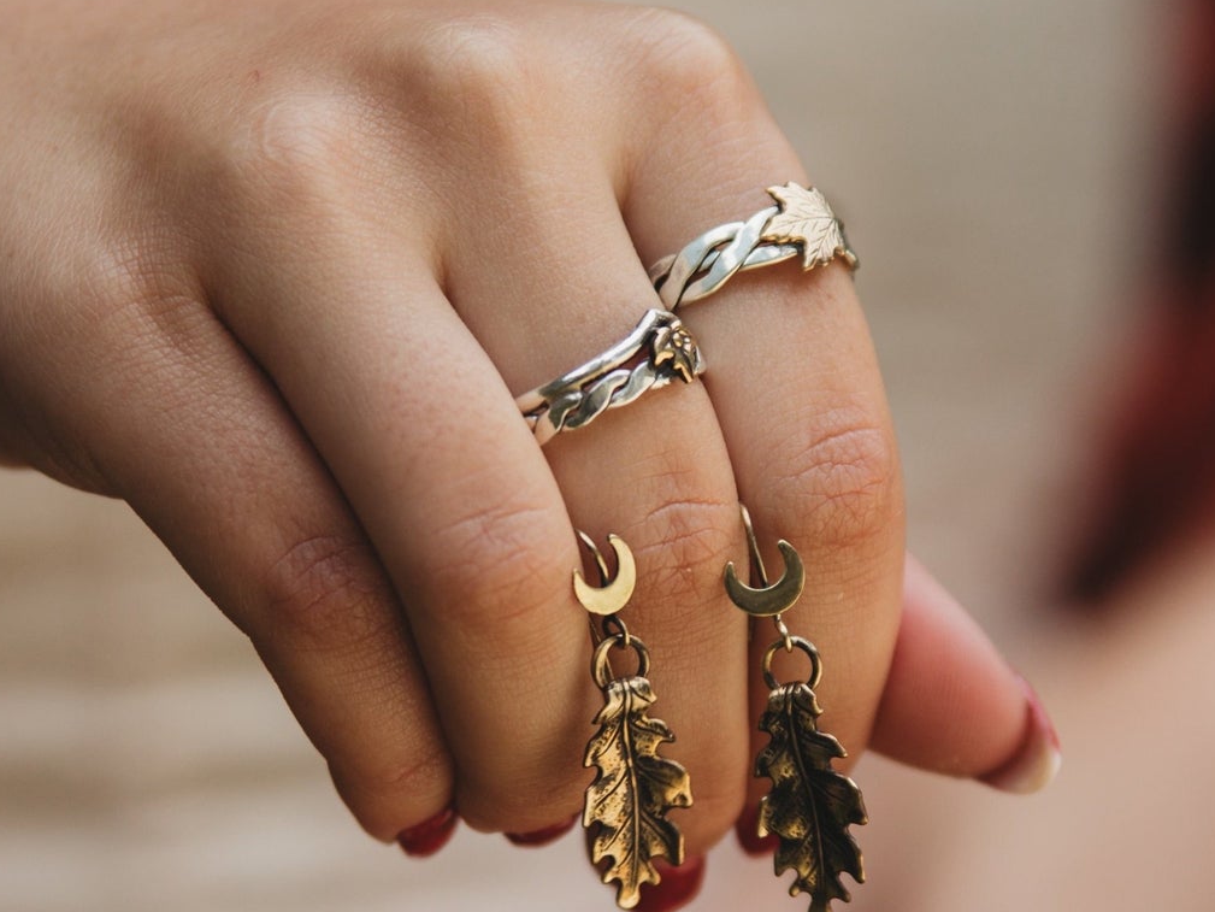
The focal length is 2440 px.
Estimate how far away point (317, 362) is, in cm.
22.6
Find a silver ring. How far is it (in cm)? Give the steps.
Location: (755, 246)
Edge pixels: (654, 283), (836, 216)
Span in pixels = sqrt((836 - 654)^2 + (283 - 216)^2) = 194 px
Actual span ≈ 1.9 cm
Depth = focal length * actual span / span in pixels = 2440 * 1.9 / 194 = 23.9 cm
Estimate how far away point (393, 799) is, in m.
0.24
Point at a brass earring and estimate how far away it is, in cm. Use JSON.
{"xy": [797, 749], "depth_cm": 24.0}
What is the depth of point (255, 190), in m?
0.23
